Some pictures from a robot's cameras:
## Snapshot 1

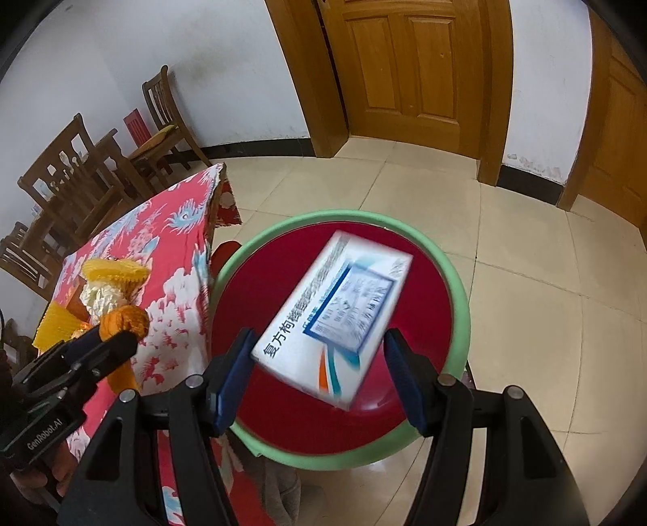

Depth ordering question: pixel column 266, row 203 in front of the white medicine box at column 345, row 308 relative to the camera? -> No.
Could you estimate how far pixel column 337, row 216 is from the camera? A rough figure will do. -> Pixel column 337, row 216 appears at a camera distance of 26 centimeters.
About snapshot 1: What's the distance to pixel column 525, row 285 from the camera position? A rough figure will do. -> The distance from the camera to pixel column 525, row 285 is 64 centimeters.
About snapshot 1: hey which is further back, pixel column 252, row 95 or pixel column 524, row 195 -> Between pixel column 252, row 95 and pixel column 524, row 195, the more distant from the lens is pixel column 252, row 95.
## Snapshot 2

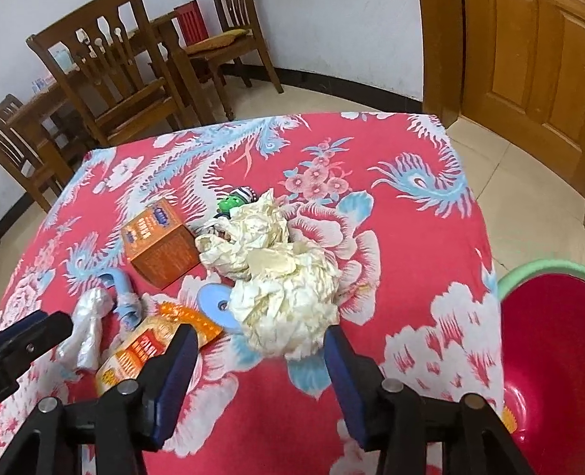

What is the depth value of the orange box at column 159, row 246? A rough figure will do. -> In this image, the depth of the orange box at column 159, row 246 is roughly 19 centimeters.
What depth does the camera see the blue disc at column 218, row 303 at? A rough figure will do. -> The camera's distance to the blue disc at column 218, row 303 comes out to 19 centimeters.
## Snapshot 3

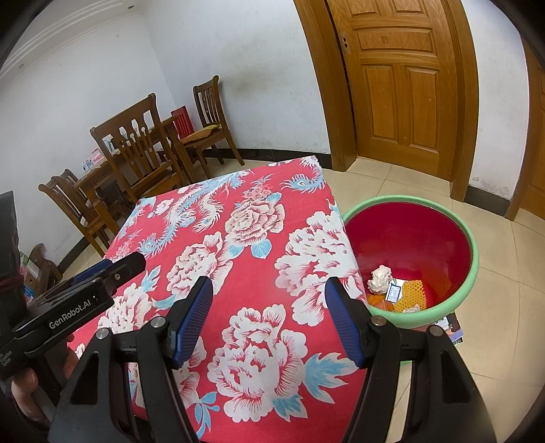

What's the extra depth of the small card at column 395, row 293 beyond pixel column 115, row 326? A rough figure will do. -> The additional distance from the camera to the small card at column 395, row 293, beyond pixel column 115, row 326, is 16 centimeters.
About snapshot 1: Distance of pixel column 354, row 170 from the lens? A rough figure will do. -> The distance from the camera to pixel column 354, row 170 is 119 centimeters.
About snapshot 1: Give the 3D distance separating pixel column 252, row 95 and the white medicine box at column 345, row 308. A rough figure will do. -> The estimated distance from the white medicine box at column 345, row 308 to pixel column 252, row 95 is 149 centimeters.
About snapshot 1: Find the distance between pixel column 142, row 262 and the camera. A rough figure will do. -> The camera sees pixel column 142, row 262 at a depth of 27 centimeters.
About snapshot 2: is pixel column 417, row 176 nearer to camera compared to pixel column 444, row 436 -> No.
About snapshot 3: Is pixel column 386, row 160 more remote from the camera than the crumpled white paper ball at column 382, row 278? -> Yes.
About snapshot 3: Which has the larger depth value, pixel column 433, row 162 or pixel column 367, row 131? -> Between pixel column 433, row 162 and pixel column 367, row 131, the one lying at greater depth is pixel column 367, row 131.
